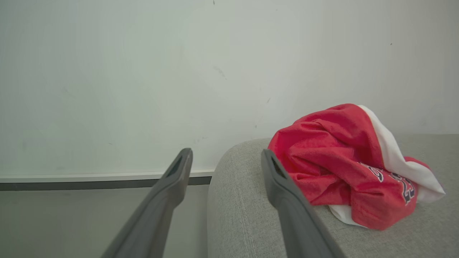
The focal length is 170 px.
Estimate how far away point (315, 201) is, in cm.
19.1
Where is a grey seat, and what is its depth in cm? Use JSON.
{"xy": [244, 234], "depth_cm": 20.1}
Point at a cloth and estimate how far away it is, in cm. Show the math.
Position in the image: (351, 172)
Opposite edges: (314, 113), (397, 221)
Apparent size = √((397 − 314)² + (221 − 113)²) = 136 px
True size ≈ 13.7 cm
Depth = focal length × true size / apparent size = 170 × 13.7 / 136 = 17.1 cm
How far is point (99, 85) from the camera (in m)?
0.47
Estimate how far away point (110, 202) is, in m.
0.59
